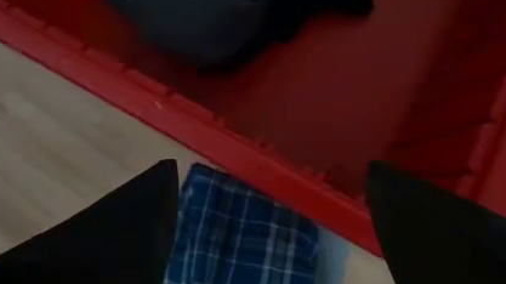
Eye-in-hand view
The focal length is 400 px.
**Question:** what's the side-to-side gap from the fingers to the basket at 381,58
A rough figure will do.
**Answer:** Right 150 mm

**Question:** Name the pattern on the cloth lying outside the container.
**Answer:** Plaid, with pale lines

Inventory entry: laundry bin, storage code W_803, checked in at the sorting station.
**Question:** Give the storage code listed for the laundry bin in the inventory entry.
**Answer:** The storage code listed for the laundry bin is W_803.

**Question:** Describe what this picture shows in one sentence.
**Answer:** A dim view shows a red plastic container holding dark, soft-looking items, with a blue checked cloth beside it on a light surface and dark gripper fingers at the lower edge.

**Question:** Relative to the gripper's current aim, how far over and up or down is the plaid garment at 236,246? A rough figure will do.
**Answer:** Left 12 mm; down 184 mm

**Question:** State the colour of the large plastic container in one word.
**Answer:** Red

